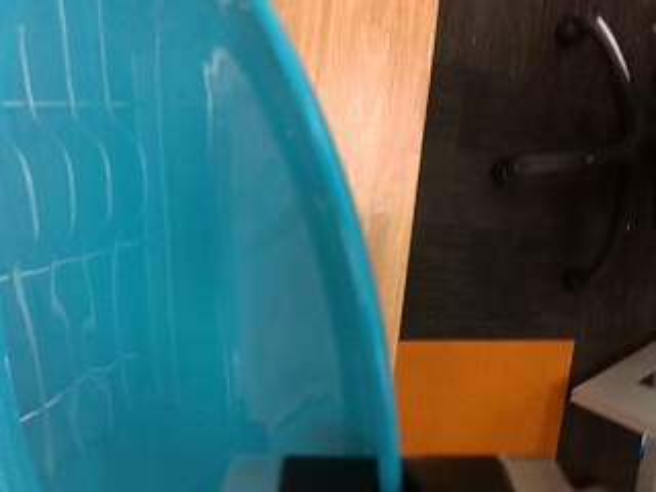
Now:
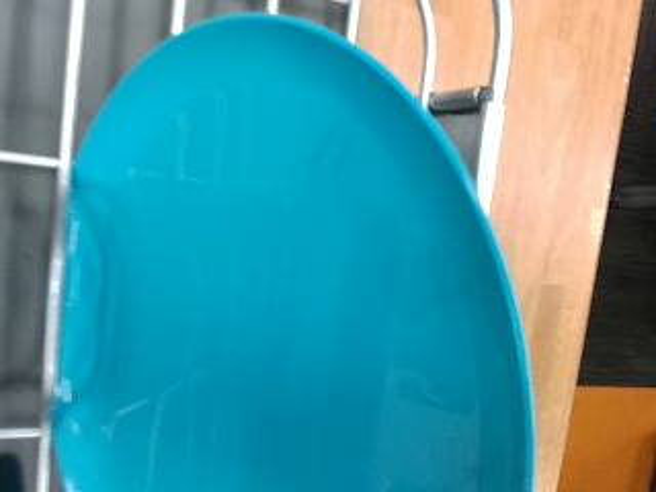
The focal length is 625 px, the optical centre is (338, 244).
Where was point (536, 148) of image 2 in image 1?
[358, 108]
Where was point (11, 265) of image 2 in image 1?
out of view
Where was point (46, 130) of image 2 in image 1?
out of view
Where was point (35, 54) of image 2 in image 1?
out of view
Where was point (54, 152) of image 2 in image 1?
out of view
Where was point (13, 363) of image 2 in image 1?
out of view
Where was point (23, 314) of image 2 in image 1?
out of view
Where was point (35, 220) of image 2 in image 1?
out of view
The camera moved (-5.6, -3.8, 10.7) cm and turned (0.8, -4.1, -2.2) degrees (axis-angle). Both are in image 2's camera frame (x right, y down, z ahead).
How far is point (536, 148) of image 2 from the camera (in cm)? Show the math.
In image 1: (358, 108)
Lens distortion: small
With the camera's turn undone = (358, 108) rotated by (-0.8, 4.1, 2.2) degrees = (408, 118)
Shift in x = 408 − 536 = -128 px
Pixels from centre = 408 − 338 = 70 px
Depth = (focal length × move right − pixels from centre × move ahead) / shift = (625 × (-5.6) − 70 × 10.7) / (-128) = (-3500 − 749) / (-128) = -4249 / (-128) = 33.2 cm
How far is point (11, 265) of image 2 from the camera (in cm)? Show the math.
In image 1: out of view, so can't triangulate
Estimated depth ≈ 21.8 cm
